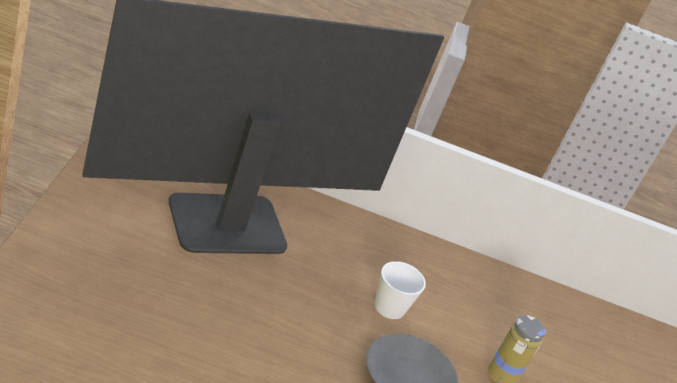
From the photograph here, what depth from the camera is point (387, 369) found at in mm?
1823

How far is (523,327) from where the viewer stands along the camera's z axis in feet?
5.955

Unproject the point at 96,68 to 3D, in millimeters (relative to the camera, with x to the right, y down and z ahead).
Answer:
(-838, -428, 3489)

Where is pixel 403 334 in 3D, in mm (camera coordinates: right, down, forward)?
(121, 267, 1876)

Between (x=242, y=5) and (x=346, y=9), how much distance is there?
50.5 cm

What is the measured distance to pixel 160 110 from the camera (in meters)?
1.771

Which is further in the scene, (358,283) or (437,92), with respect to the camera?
(437,92)

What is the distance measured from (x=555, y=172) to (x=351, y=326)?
1741 millimetres

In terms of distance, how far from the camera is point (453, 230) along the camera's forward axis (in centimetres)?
217.3

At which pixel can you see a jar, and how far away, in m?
(516, 350), 1.826 m

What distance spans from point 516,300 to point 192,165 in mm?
737

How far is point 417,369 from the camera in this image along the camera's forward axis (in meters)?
1.845

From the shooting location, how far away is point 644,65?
3167 millimetres

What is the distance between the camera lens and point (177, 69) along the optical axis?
1.725 metres

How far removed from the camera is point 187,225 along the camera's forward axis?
6.410 ft

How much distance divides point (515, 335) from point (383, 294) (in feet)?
0.848

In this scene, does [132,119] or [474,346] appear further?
[474,346]
